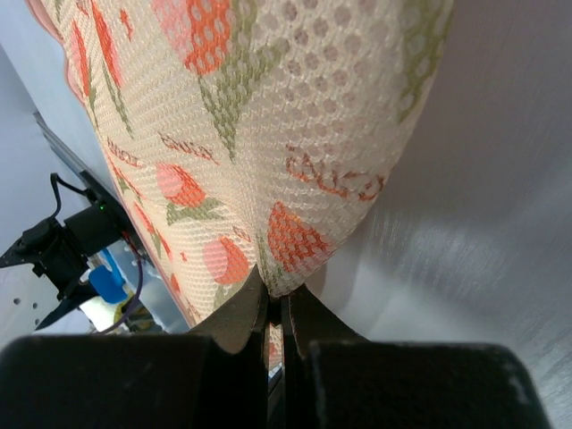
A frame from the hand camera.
Query: So how far away from us is the spot at pixel (539, 95) in this picture (cm)? Number only.
Result: 7.4
Query: So how far away from us is the spot at pixel (567, 291) in this picture (cm)? Number only.
Result: 9.2
Query: So how far away from us is the spot at pixel (383, 345) in this picture (cm)? Number only.
Result: 3.4
Query: So how far away from us is the spot at pixel (248, 305) in this picture (cm)? Number only.
Result: 9.3
Query: So how far away from us is the spot at pixel (253, 332) in this picture (cm)? Number only.
Result: 7.4
Query: So how far away from us is the spot at pixel (500, 266) in this picture (cm)? Number only.
Result: 10.3
Query: How far does the camera sit from the spot at pixel (307, 35) (cm)? Number only.
Result: 7.1
